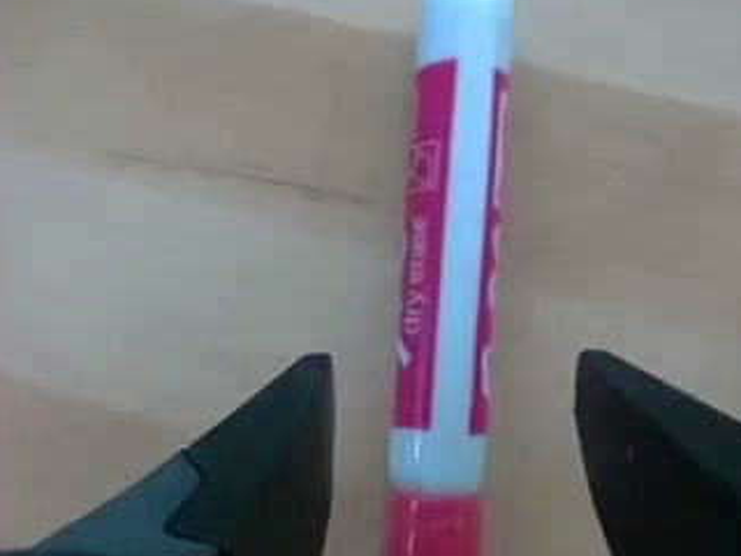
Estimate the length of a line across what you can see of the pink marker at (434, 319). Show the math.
Real span ≈ 1.6 cm
Endpoints: (398, 318), (491, 322)
Apparent span = √((491 − 398)² + (322 − 318)²) = 93 px
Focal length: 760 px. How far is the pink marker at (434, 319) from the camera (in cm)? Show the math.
Distance = focal length × real span ÷ apparent span = 760 × 1.6 ÷ 93 = 13.1 cm
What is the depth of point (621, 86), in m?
0.148
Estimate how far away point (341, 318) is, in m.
0.145
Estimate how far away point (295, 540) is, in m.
0.080
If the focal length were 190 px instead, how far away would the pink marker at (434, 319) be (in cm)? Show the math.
Distance = focal length × real span ÷ apparent span = 190 × 1.6 ÷ 93 = 3.3 cm
